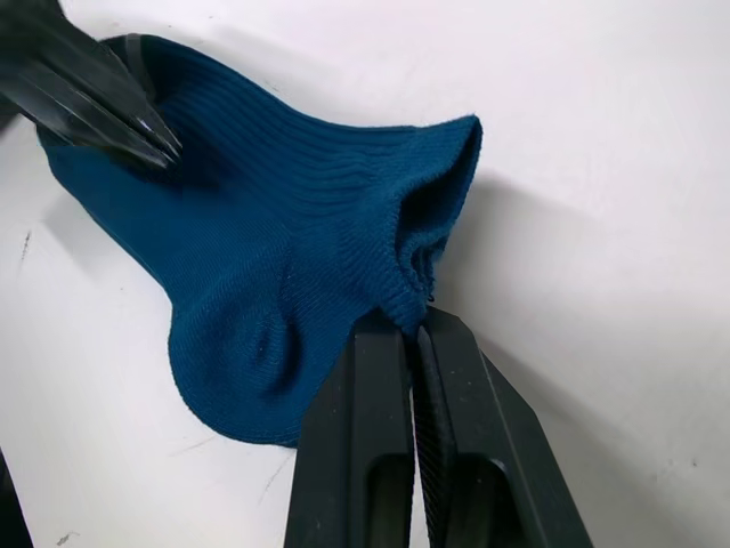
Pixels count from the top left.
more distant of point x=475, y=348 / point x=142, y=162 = Point x=142, y=162
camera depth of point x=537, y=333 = 4 inches
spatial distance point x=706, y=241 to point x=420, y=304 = 3 inches
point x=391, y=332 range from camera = 3 inches
